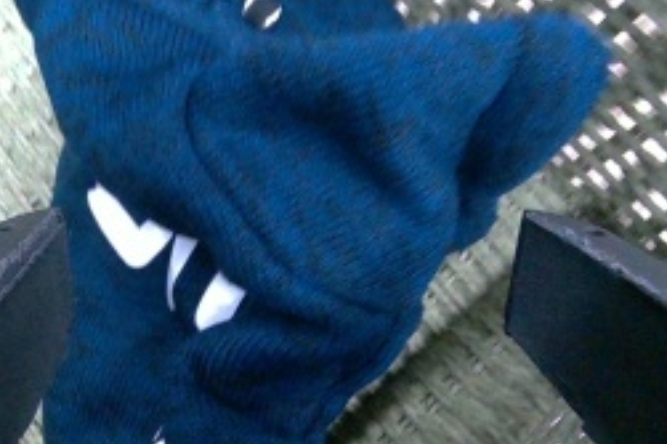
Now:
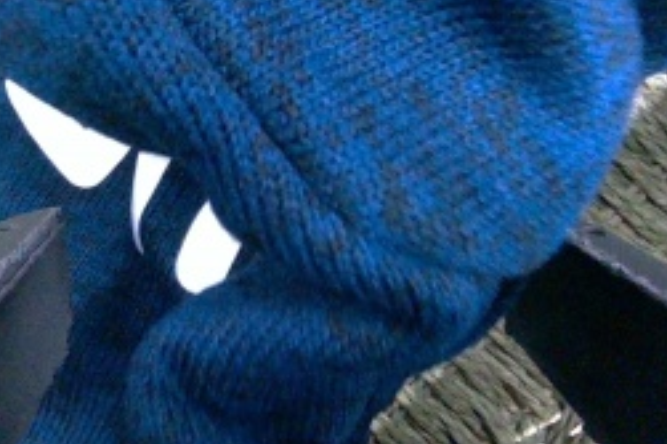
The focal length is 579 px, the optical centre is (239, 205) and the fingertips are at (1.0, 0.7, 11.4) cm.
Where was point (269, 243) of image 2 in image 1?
[246, 282]
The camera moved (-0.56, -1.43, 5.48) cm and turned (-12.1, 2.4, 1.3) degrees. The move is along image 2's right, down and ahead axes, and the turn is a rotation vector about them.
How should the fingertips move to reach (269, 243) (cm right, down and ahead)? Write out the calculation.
Same point in image 1: (246, 282)
Lens distortion: small
With the camera's turn undone = (246, 282) rotated by (12.1, -2.4, -1.3) degrees = (222, 159)
Shift in y = 159 − 243 = -84 px
Pixels from centre = 159 − 205 = -46 px
Depth = (focal length × move down − pixels from centre × move ahead) / shift = (579 × (-1.43) − (-46) × 5.48) / (-84) = (-827.97 − (-252.08)) / (-84) = -575.89 / (-84) = 6.9 cm
Right of the camera = (x − centre x) × depth / focal length = (269 − 239) × 6.9 / 579 = 0.4 cm
Down from the camera = (y − centre y) × depth / focal length = (243 − 205) × 6.9 / 579 = 0.5 cm
From the fingertips = (right, down, depth) − fingertips = (0.4, 0.5, 6.9) − (1.0, 0.7, 11.4) = (-0.6, -0.2, -4.5) cm
Between the fingers? maybe
